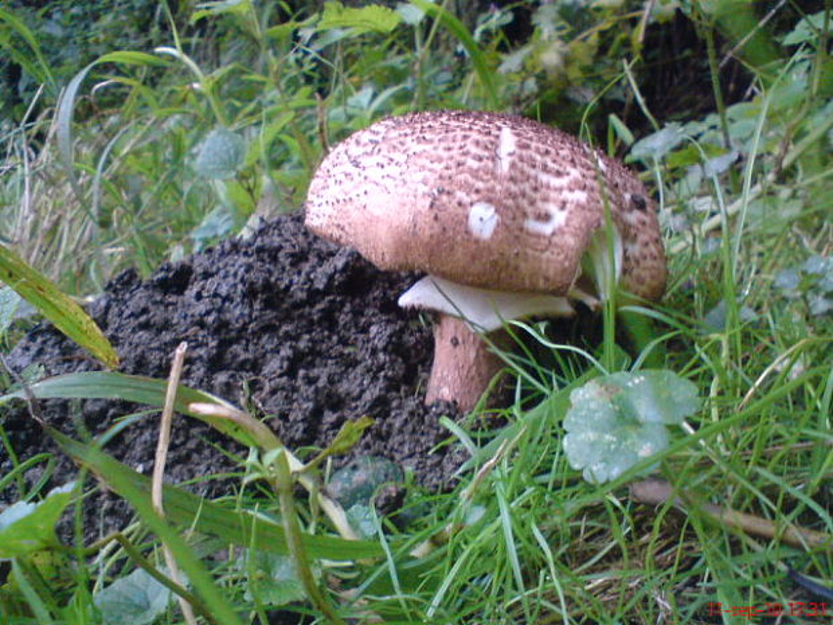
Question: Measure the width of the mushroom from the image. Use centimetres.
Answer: 10.9

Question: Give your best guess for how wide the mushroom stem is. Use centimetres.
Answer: 2.2

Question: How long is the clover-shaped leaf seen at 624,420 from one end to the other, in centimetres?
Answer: 3.4

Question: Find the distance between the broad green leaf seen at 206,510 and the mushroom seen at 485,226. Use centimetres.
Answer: 11.4

